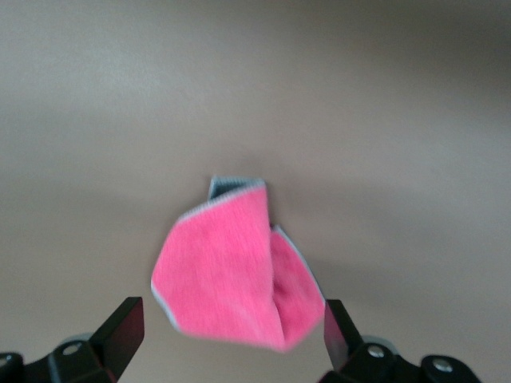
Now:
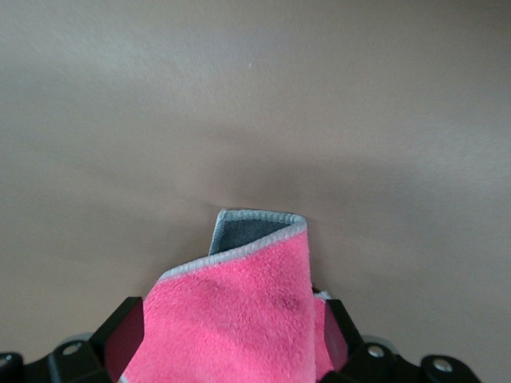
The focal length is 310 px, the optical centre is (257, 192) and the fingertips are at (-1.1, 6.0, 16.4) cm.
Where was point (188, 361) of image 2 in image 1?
[195, 274]
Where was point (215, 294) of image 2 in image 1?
[211, 227]
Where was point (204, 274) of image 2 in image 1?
[204, 215]
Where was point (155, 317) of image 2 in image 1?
[174, 247]
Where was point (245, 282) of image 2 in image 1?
[228, 217]
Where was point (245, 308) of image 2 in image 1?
[229, 233]
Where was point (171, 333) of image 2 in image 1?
[184, 257]
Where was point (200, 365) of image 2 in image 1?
[203, 276]
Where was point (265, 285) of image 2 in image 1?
[241, 218]
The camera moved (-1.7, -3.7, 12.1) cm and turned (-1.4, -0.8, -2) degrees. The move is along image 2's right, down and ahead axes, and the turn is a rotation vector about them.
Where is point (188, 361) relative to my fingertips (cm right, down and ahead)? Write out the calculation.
In image 1: (195, 274)
Lens distortion: small
With the camera's turn undone = (195, 274) rotated by (1.4, 0.8, 2) degrees = (197, 264)
Shift in y = 264 - 361 = -97 px
Pixels from centre = 264 - 192 = 72 px
Depth = (focal length * move down - pixels from centre * move ahead) / shift = (310 * (-3.7) - 72 * 12.1) / (-97) = (-1147 - 871.2) / (-97) = -2018.2 / (-97) = 20.8 cm
Right of the camera = (x - centre x) * depth / focal length = (188 - 257) * 20.8 / 310 = -4.6 cm
Down from the camera = (y - centre y) * depth / focal length = (361 - 192) * 20.8 / 310 = 11.3 cm
Offset = (right, down, depth) - fingertips = (-4.6, 11.3, 20.8) - (-1.1, 6.0, 16.4) = (-3.5, 5.3, 4.4) cm
Between the fingers? no
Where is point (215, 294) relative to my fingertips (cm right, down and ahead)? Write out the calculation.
In image 1: (211, 227)
Lens distortion: small
With the camera's turn undone = (211, 227) rotated by (1.4, 0.8, 2) degrees = (214, 218)
Shift in y = 218 - 294 = -76 px
Pixels from centre = 218 - 192 = 26 px
Depth = (focal length * move down - pixels from centre * move ahead) / shift = (310 * (-3.7) - 26 * 12.1) / (-76) = (-1147 - 314.6) / (-76) = -1461.6 / (-76) = 19.2 cm
Right of the camera = (x - centre x) * depth / focal length = (215 - 257) * 19.2 / 310 = -2.6 cm
Down from the camera = (y - centre y) * depth / focal length = (294 - 192) * 19.2 / 310 = 6.3 cm
Offset = (right, down, depth) - fingertips = (-2.6, 6.3, 19.2) - (-1.1, 6.0, 16.4) = (-1.5, 0.3, 2.8) cm
Between the fingers? no
